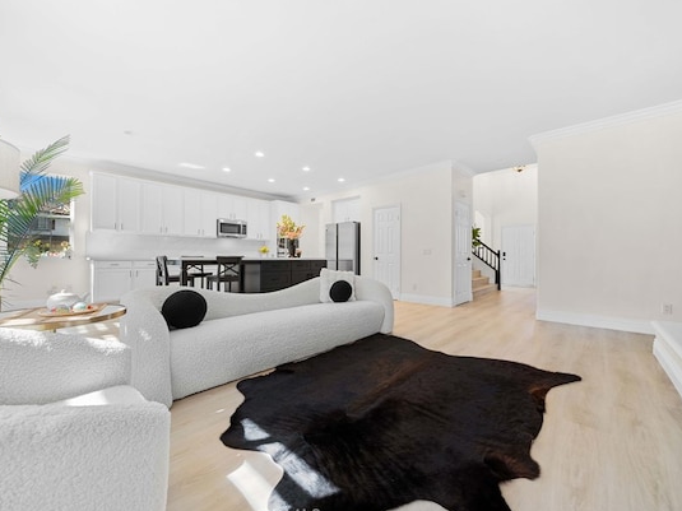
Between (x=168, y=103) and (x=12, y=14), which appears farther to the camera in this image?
(x=168, y=103)

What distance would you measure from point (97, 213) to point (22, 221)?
11.7ft

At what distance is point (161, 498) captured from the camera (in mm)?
802

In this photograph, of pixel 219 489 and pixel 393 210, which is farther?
pixel 393 210

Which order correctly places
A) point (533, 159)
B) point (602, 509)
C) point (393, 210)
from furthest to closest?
1. point (393, 210)
2. point (533, 159)
3. point (602, 509)

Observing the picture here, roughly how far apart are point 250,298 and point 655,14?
3.74m

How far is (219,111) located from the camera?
3.61 meters

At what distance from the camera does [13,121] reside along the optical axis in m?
3.84

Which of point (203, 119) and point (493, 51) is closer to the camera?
point (493, 51)

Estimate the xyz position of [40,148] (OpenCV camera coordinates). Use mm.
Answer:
(-4768, -1698, 4821)

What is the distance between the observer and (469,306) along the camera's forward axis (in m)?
5.56

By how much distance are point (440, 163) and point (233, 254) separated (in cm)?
508

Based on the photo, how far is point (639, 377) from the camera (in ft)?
7.75

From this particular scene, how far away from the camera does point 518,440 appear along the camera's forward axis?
5.06ft

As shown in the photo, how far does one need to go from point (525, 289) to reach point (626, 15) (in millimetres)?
7250

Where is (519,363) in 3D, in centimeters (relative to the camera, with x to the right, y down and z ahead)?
(152, 92, 263)

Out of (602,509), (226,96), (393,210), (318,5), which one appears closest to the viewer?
(602,509)

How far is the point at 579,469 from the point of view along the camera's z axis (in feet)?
4.43

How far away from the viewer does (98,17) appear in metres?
2.17

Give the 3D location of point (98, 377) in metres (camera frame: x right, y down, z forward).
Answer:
(-0.90, 0.45, 1.13)

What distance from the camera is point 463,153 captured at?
515 centimetres

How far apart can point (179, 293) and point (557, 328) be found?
170 inches

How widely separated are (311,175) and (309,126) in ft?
7.76
